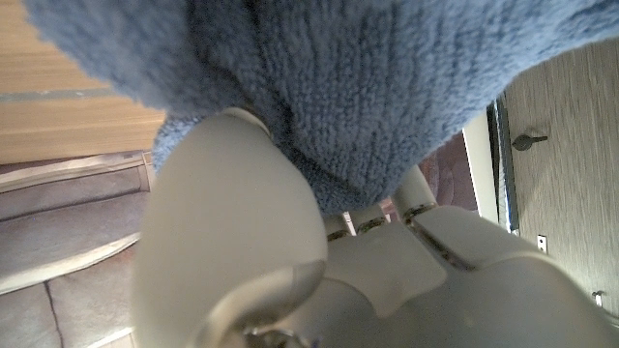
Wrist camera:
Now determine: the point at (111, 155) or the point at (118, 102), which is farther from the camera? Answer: The point at (111, 155)
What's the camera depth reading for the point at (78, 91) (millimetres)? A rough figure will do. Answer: 205 mm
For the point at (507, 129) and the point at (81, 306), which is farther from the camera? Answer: The point at (507, 129)
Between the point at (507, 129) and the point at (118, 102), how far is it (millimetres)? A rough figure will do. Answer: 2056 mm
